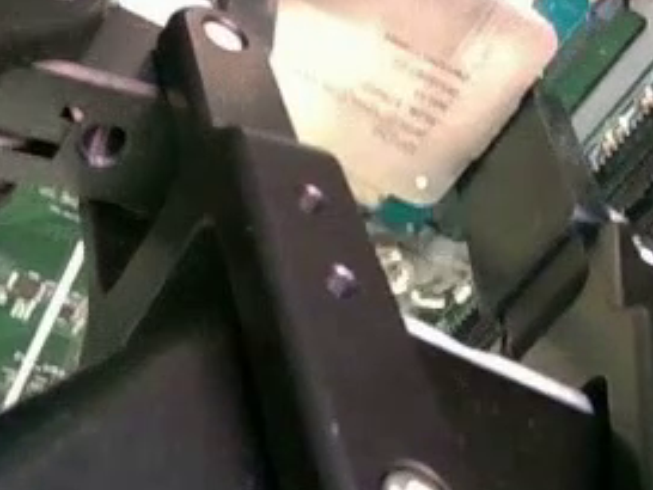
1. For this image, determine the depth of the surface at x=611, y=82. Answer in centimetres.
I'd say 15.5 centimetres.
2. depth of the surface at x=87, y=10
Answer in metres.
Close to 0.104 metres.
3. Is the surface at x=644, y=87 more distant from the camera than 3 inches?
Yes.
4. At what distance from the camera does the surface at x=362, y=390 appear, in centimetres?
About 7.2 centimetres.
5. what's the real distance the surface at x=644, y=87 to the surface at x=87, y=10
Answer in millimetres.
About 95 millimetres apart.
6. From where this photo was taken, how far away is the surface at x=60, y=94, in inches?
I'd estimate 4.0 inches.
